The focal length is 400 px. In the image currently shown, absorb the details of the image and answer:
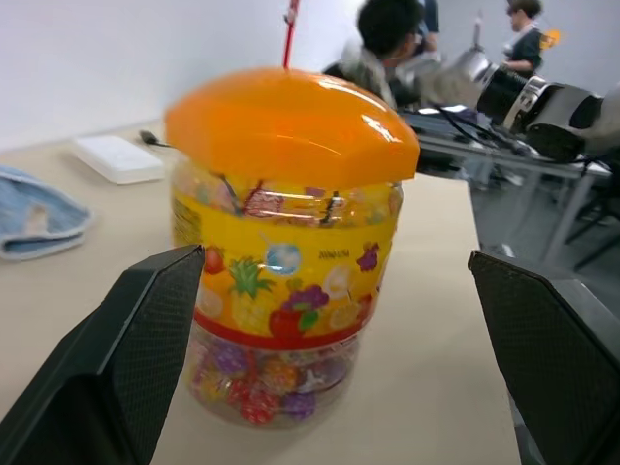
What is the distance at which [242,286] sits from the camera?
0.613 ft

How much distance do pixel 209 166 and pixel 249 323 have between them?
79 mm

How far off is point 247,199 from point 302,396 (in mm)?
131

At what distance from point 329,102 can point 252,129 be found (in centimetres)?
3.9

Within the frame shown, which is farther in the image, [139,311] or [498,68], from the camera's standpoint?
[498,68]

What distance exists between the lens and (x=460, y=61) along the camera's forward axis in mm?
461

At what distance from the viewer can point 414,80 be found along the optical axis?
489mm

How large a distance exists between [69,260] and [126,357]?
1.206ft

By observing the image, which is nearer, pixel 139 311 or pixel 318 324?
pixel 139 311

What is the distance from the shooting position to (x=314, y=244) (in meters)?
0.18

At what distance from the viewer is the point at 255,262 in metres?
0.18

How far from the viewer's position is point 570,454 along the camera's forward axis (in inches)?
2.55

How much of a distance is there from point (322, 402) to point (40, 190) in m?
0.39

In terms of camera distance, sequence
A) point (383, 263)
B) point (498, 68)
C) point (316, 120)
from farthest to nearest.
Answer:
point (498, 68)
point (383, 263)
point (316, 120)

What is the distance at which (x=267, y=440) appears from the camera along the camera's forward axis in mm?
252

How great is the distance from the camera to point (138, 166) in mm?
551

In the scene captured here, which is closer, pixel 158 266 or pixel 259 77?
pixel 158 266

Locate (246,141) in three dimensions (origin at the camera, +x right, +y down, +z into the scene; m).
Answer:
(-0.026, -0.038, 0.164)

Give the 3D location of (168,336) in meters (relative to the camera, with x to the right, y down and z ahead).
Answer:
(-0.028, 0.020, 0.077)

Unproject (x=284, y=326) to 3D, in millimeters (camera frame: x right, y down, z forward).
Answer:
(-13, 47, 197)

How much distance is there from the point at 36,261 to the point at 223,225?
11.04 inches

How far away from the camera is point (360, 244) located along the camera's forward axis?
7.55 inches

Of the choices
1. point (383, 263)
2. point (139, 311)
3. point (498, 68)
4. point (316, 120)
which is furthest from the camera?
point (498, 68)
